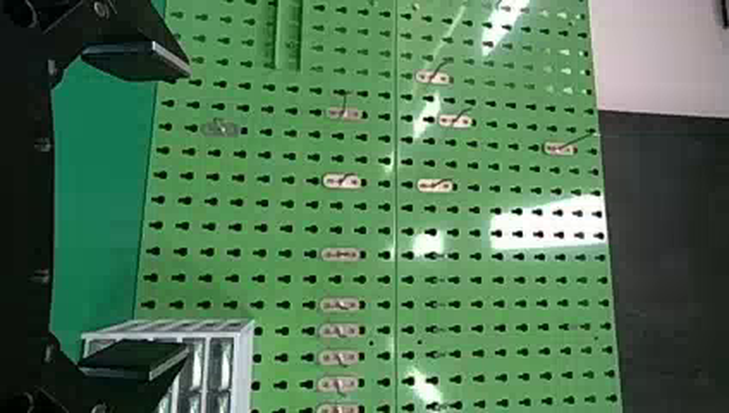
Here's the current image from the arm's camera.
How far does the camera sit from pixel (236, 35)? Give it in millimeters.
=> Approximately 796 mm.
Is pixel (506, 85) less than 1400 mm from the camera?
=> yes
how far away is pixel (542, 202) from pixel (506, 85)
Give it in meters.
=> Somewhere around 0.285 m.
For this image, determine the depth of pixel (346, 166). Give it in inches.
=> 30.9 in, roughly.
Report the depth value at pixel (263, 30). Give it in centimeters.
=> The depth is 80.6 cm.
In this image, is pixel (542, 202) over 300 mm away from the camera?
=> yes
